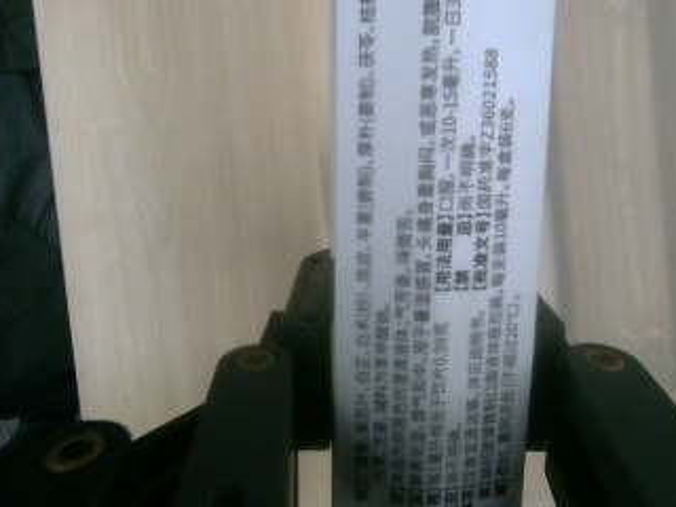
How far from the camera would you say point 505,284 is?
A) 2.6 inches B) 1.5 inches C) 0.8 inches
A) 2.6 inches

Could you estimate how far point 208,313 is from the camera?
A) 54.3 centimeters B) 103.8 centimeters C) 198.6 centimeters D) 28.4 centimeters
D) 28.4 centimeters

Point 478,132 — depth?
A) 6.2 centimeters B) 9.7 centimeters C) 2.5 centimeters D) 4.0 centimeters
A) 6.2 centimeters

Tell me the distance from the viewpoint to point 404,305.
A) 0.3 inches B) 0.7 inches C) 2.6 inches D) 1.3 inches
C) 2.6 inches

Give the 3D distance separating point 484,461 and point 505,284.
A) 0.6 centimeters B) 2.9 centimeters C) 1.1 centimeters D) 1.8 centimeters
B) 2.9 centimeters

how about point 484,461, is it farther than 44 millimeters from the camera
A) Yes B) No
A) Yes

